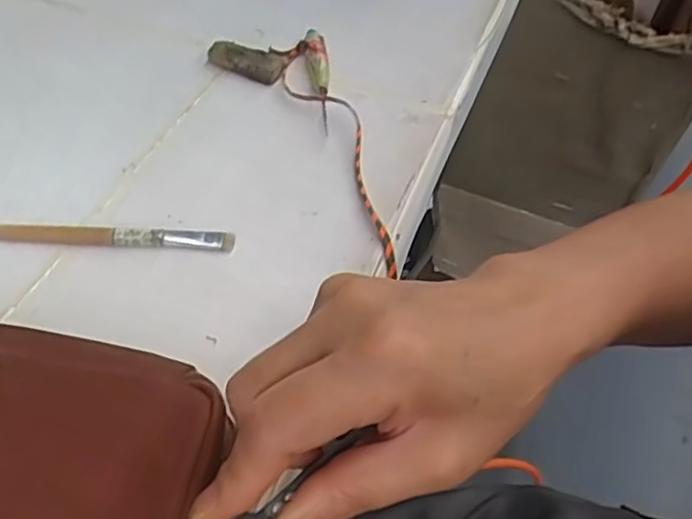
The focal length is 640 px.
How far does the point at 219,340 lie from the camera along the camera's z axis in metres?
0.306

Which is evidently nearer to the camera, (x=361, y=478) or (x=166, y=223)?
(x=361, y=478)

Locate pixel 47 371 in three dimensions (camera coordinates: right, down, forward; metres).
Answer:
(-0.107, 0.040, 0.229)

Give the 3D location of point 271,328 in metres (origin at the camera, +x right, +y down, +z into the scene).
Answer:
(-0.036, 0.033, 0.313)

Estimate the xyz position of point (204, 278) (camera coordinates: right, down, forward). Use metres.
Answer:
(-0.073, 0.010, 0.331)

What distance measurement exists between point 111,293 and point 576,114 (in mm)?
624

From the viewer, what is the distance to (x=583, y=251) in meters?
0.273

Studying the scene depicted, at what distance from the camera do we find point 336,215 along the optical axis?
0.361m

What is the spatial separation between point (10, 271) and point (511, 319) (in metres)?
0.249

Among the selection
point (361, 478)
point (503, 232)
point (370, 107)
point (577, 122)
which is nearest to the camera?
point (361, 478)

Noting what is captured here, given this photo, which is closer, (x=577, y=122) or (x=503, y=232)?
(x=577, y=122)

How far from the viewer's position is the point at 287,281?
33.2 centimetres

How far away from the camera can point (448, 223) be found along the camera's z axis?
0.931 m

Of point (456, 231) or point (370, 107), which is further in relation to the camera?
point (456, 231)

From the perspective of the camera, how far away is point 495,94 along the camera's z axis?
749 mm

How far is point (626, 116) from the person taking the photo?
0.742m

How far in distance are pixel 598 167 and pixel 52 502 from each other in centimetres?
76.7

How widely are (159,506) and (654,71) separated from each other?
2.203ft

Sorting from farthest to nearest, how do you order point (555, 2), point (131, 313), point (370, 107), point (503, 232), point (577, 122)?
point (503, 232), point (577, 122), point (555, 2), point (370, 107), point (131, 313)

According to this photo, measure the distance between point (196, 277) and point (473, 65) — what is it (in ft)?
0.843

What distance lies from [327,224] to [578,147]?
0.551 metres

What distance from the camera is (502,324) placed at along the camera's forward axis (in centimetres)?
21.6

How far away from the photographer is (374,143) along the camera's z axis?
39.2 centimetres
